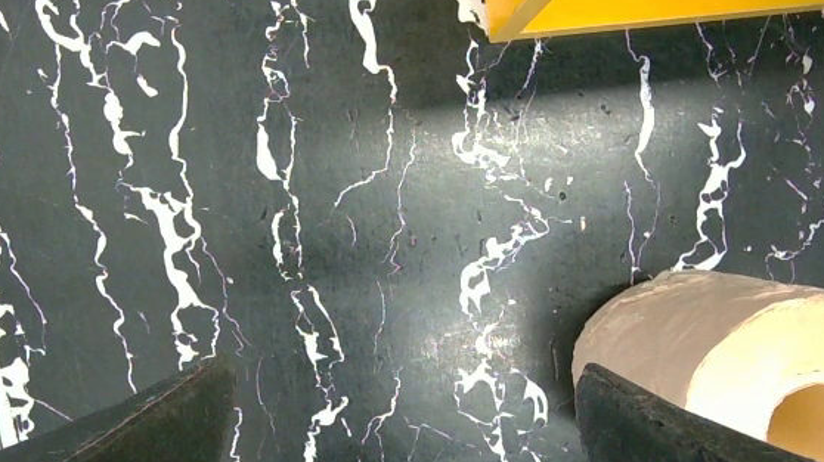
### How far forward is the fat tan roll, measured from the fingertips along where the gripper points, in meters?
0.041 m

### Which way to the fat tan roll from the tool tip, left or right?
Right

